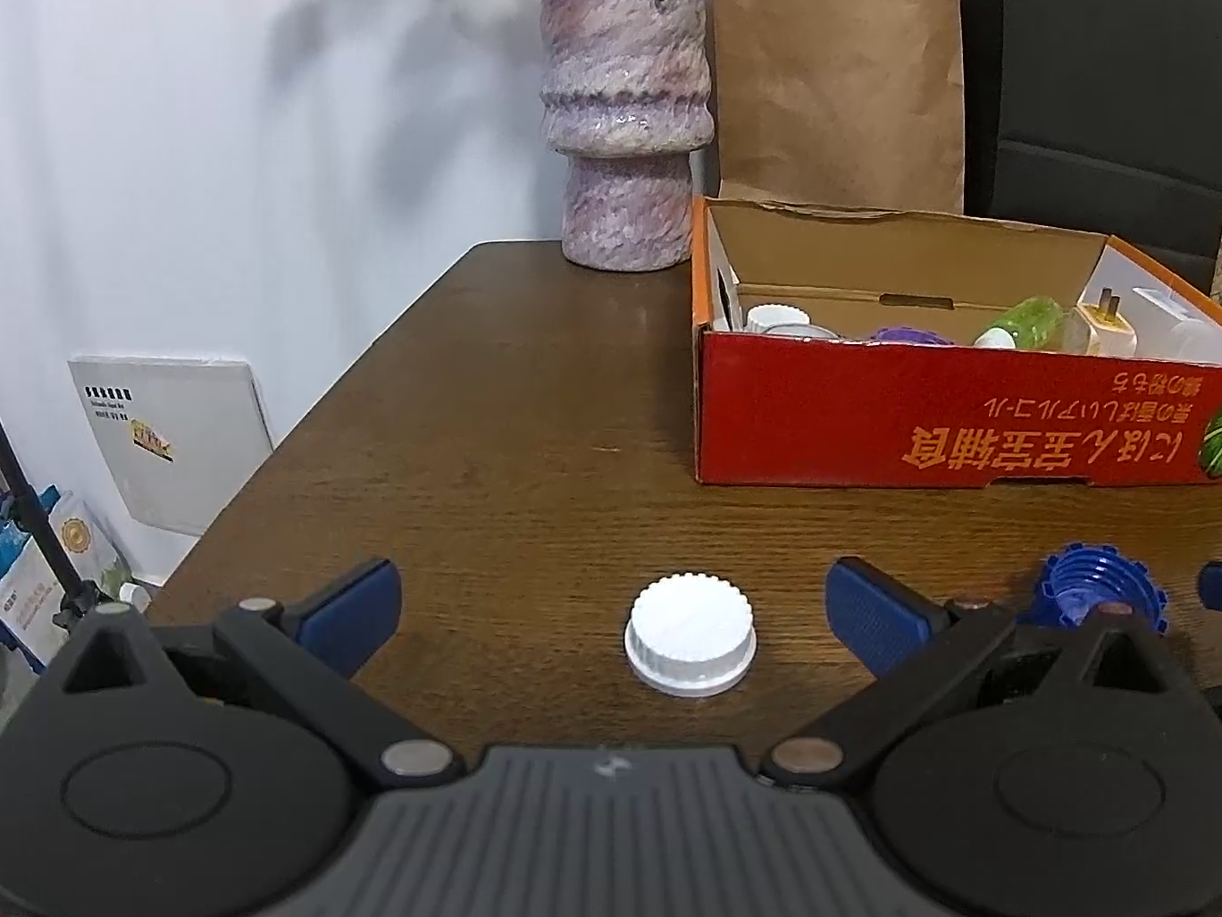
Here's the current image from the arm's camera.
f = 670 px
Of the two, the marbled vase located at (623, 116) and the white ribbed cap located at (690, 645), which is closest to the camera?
The white ribbed cap.
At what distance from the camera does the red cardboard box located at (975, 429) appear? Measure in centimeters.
24.4 centimeters.
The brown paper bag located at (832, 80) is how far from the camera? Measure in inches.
17.8 inches.
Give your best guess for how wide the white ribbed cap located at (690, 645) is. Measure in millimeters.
40 millimeters.
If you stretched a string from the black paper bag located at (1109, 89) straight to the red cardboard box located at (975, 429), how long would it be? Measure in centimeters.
36.5 centimeters.
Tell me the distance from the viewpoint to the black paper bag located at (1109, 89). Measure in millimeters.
367 millimeters.
